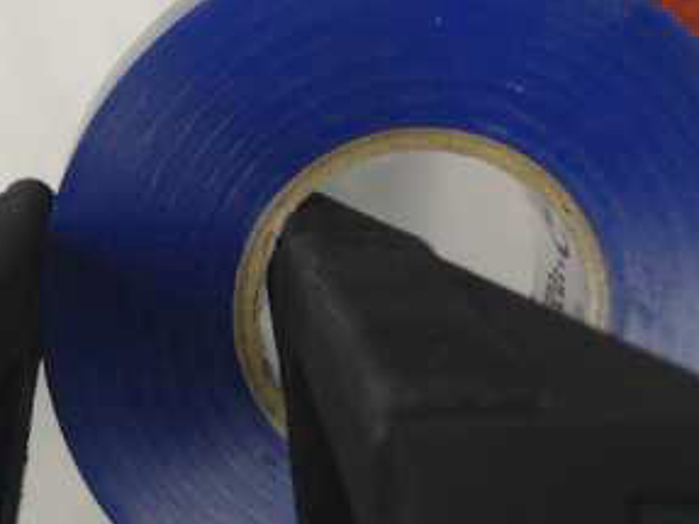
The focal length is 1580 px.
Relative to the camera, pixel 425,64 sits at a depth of 13 cm.
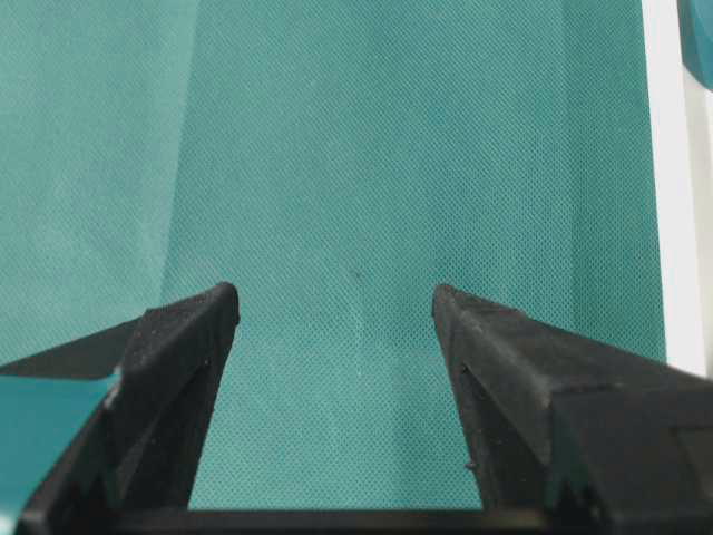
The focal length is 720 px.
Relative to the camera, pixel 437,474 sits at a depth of 23 cm.
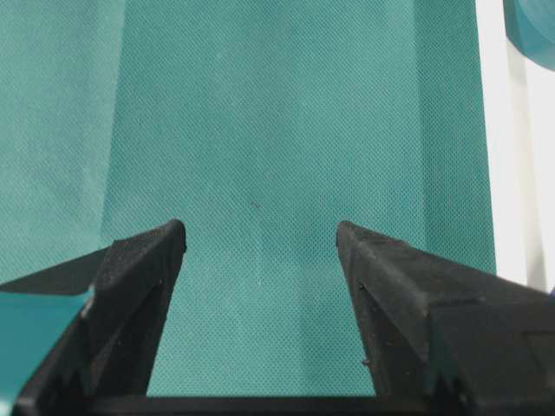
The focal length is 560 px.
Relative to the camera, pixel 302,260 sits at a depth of 24 cm.
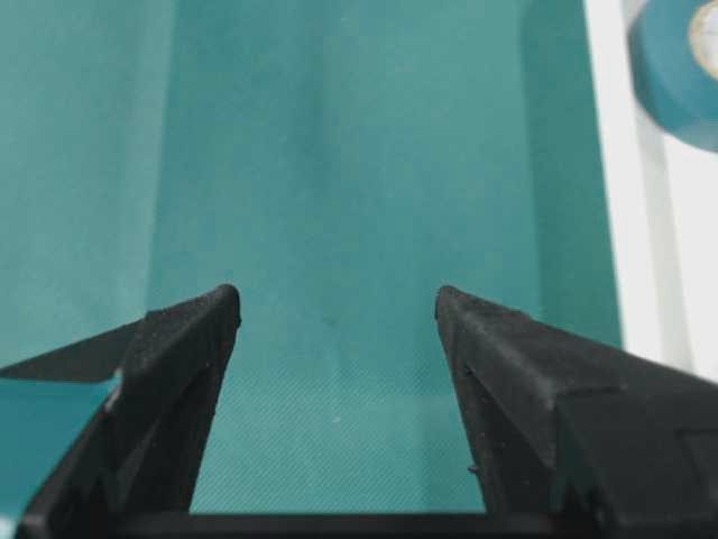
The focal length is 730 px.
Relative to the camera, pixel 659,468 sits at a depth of 8 cm.
